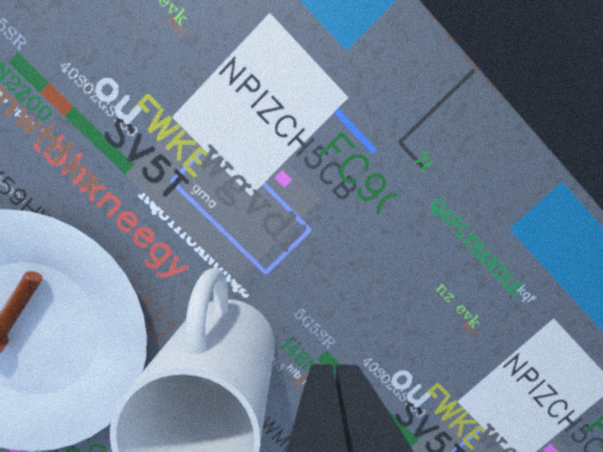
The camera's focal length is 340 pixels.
**Estimate how far from the lens the bolt at x=17, y=304 is.**
242 millimetres.

**Depth to the plate at x=64, y=335, please.**
260 millimetres.

**Could you estimate how far the point at x=213, y=226 is from the camera?**
254 millimetres.

**What depth would a depth sensor at the camera report for the mug at x=196, y=399?**
245 millimetres.

**Does the gap between the lens and the point at x=51, y=329 exceed 100 millimetres?**
Yes.

**What is the depth value of the point at x=225, y=49?**
238 millimetres.

**How far does the camera sit from the point at x=271, y=153?**
247 millimetres.

**For this image, determine the depth of the point at x=199, y=99.**
242 millimetres.

